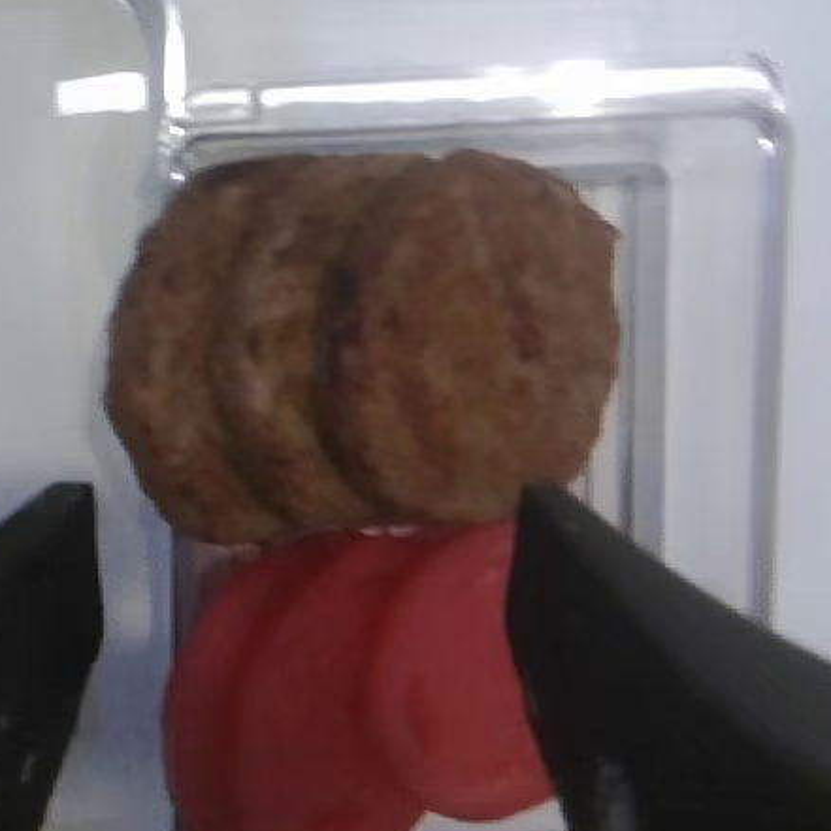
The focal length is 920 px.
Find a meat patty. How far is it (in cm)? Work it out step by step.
Position in the image: (159, 402)
Endpoints: (189, 533), (213, 169)
Size in the image = sqrt((213 - 189)^2 + (533 - 169)^2) = 365 px
True size: about 7.7 cm
Depth = focal length * true size / size in the image = 920 * 7.7 / 365 = 19.4 cm
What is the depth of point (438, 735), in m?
0.224
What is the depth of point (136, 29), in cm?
24.0
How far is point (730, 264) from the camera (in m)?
0.247
